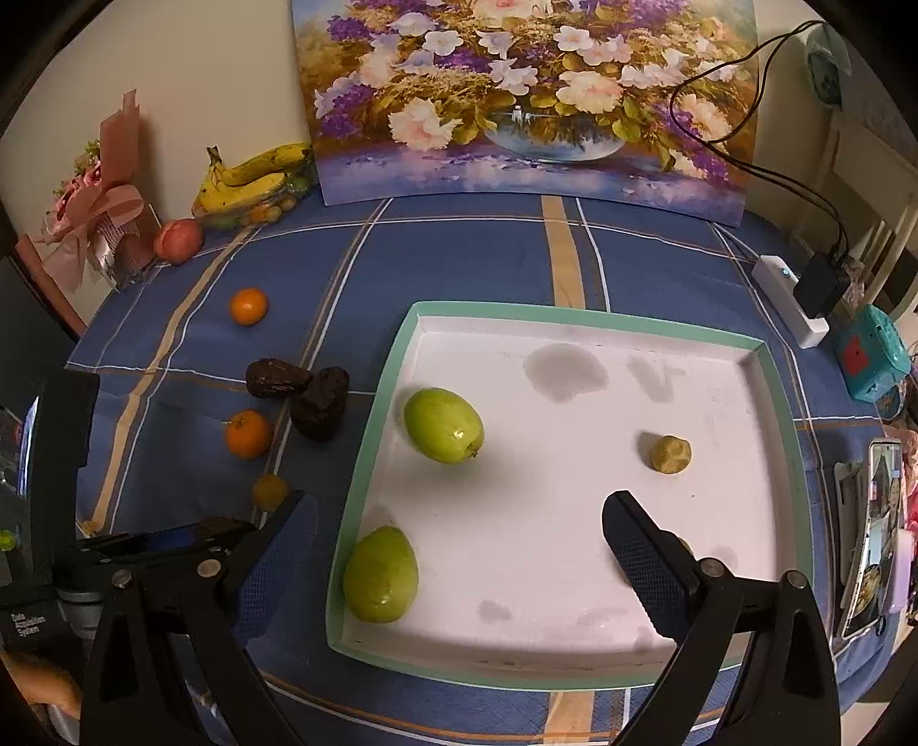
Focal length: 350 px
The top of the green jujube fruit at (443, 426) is 4 cm above the work surface.
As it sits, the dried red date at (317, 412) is 3 cm tall.
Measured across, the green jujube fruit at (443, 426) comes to 4 cm.
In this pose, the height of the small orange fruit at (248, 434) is 3 cm.
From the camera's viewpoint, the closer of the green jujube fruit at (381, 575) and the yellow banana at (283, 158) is the green jujube fruit.
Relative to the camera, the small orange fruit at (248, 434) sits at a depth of 21 cm.
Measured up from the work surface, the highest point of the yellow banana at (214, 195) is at 11 cm.
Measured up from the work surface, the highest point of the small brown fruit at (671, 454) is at 2 cm.
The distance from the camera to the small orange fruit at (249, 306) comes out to 28 cm.
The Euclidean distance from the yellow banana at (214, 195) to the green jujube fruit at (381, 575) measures 56 cm.
